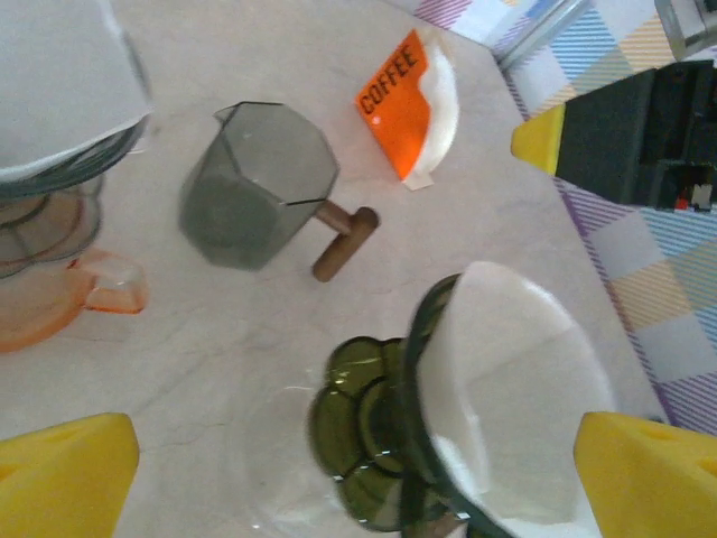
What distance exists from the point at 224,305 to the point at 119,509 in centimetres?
24.0

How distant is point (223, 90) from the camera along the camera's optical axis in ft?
1.34

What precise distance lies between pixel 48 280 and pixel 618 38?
86.6cm

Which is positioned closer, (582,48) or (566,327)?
(566,327)

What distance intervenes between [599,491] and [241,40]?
1.608ft

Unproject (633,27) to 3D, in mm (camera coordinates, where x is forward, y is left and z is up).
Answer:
(702, -455, 392)

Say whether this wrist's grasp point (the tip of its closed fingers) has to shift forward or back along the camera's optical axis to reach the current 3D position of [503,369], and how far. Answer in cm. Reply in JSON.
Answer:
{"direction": "forward", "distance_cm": 9.5}

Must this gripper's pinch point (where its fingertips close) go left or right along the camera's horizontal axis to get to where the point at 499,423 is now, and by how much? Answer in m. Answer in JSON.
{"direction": "right", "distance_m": 0.060}

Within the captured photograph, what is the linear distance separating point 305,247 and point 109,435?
308mm

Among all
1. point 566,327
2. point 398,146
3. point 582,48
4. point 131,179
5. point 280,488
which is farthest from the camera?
point 582,48

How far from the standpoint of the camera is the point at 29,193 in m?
0.13

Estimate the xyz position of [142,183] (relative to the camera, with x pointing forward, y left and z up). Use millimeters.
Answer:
(326, 156, 65)

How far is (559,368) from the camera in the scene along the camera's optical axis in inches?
7.46

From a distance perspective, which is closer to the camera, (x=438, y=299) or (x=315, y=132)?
(x=438, y=299)

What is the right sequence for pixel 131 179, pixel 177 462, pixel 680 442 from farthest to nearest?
1. pixel 131 179
2. pixel 177 462
3. pixel 680 442

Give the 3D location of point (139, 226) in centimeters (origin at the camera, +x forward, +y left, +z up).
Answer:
(31.1, 15.1, 3.1)

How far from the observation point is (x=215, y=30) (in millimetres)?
437

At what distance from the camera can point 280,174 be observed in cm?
27.8

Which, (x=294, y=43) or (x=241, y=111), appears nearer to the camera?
(x=241, y=111)

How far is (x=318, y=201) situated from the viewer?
287 mm

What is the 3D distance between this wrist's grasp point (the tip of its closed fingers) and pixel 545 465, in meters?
0.12

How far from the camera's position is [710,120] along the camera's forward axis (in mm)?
196

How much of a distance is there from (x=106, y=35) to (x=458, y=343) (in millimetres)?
160

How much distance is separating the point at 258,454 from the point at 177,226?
0.17 m

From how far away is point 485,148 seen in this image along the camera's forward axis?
654mm

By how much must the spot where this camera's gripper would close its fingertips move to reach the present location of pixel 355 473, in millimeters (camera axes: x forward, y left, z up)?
(107, -1, -58)

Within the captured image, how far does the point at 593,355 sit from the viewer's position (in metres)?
0.19
